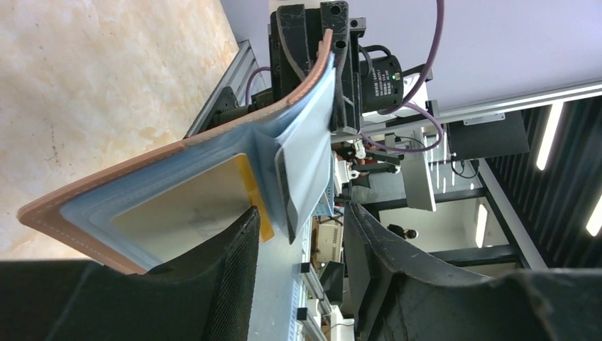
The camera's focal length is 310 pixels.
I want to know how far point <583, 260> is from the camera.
About 2.959 m
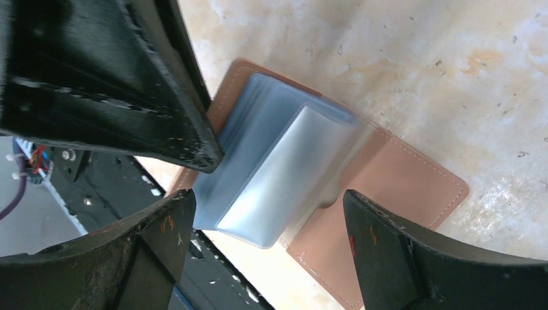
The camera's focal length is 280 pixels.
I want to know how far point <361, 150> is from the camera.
About 0.170 m
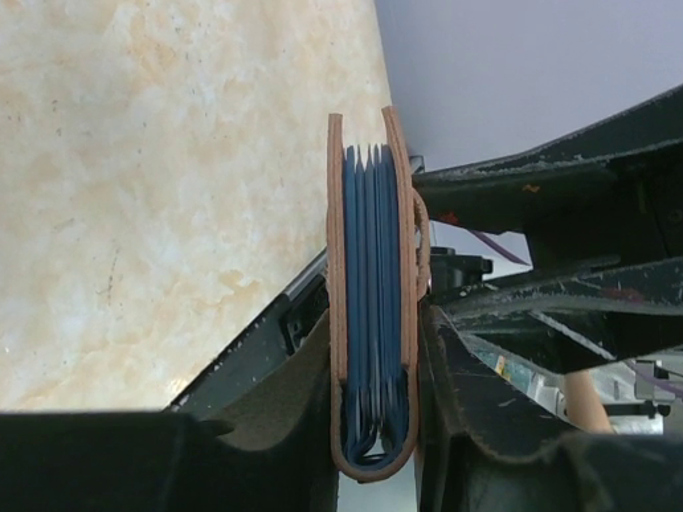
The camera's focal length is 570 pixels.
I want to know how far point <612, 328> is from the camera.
About 0.186 m
